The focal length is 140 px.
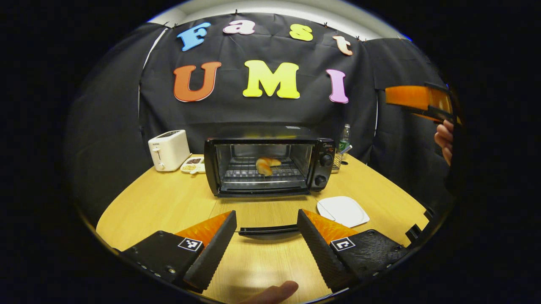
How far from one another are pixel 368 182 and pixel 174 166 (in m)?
0.770

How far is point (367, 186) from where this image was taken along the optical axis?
1.243ft

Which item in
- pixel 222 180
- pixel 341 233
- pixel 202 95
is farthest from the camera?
pixel 202 95

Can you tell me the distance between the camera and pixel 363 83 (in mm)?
690

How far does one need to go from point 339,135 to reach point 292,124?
34.5cm

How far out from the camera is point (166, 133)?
487mm

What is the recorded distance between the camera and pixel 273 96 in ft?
2.215

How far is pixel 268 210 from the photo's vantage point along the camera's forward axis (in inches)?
12.08

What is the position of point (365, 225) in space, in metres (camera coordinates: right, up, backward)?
(0.238, -0.199, -0.223)

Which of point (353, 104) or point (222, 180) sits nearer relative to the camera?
point (222, 180)

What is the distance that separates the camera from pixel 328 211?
0.288m

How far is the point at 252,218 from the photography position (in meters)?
0.279

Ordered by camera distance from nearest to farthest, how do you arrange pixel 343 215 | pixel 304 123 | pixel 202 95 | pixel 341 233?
1. pixel 341 233
2. pixel 343 215
3. pixel 202 95
4. pixel 304 123

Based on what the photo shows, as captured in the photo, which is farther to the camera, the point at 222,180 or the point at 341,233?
the point at 222,180

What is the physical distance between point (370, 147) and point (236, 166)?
101.5cm

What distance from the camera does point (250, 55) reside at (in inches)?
22.62

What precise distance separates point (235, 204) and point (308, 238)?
0.264 metres

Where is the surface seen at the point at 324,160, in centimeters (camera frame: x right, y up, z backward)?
(14.1, -1.6, -31.7)

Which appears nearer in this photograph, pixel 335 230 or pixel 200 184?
pixel 335 230

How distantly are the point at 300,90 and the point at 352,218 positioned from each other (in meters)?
0.739

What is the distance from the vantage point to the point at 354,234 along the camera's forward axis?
0.067 metres

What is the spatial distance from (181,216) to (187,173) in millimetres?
243

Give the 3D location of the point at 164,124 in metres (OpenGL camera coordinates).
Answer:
(-0.614, 0.201, -0.605)
